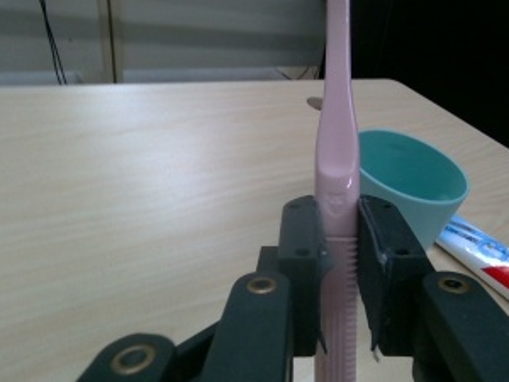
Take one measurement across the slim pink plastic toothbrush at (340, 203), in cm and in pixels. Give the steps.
Actual span ≈ 1.0 cm
Opposite edges: (318, 203), (357, 203)
Apparent span = 357 - 318 = 39 px
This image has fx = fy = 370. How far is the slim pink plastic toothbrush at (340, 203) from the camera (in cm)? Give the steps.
Distance from the camera = focal length * actual span / apparent span = 370 * 1.0 / 39 = 9.5 cm
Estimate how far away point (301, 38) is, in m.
1.747
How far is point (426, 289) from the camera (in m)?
0.070
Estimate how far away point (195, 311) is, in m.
0.237
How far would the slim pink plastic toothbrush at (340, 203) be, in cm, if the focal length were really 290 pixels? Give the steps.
Distance from the camera = focal length * actual span / apparent span = 290 * 1.0 / 39 = 7.4 cm
